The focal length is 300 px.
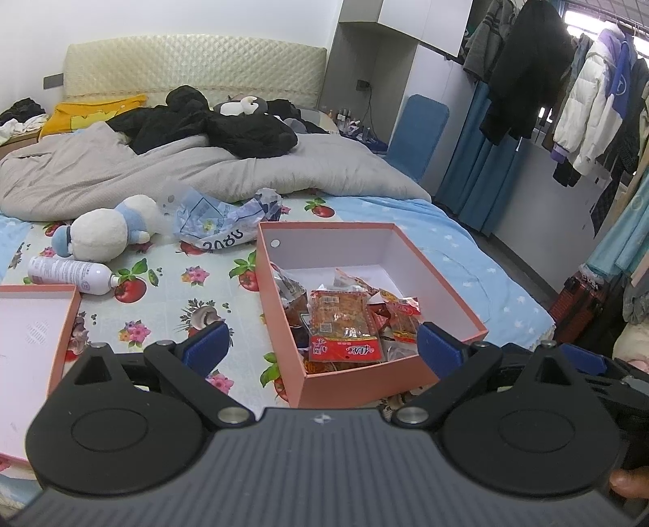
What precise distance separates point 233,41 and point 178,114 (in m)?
1.033

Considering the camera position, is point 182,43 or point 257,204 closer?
point 257,204

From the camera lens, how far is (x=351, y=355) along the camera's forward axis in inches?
17.03

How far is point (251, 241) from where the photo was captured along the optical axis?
71.2cm

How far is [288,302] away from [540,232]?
2.284 meters

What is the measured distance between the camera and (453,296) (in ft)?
1.653

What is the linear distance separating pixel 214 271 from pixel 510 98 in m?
1.470

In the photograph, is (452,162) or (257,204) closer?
(257,204)

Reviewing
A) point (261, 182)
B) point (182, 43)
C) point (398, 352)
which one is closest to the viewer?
point (398, 352)

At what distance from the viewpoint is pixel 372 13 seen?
1.416 m

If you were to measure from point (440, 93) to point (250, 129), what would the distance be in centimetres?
164.2

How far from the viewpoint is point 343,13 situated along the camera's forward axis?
165.6cm

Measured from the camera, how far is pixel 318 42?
1836 millimetres

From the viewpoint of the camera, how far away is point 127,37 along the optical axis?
1216 millimetres

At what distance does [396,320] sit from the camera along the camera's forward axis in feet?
1.716

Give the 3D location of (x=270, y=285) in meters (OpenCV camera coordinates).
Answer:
(-0.082, 0.047, 0.457)

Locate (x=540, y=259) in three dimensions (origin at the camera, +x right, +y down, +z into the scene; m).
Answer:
(1.730, 0.037, 1.976)

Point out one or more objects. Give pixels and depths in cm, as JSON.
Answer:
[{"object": "crumpled bag", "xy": [218, 219], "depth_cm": 69.5}, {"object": "plush toy", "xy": [105, 234], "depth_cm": 47.7}, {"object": "bottle", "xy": [69, 275], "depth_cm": 42.2}, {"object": "bed", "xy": [467, 243], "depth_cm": 96.8}, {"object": "box", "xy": [445, 292], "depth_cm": 52.2}]
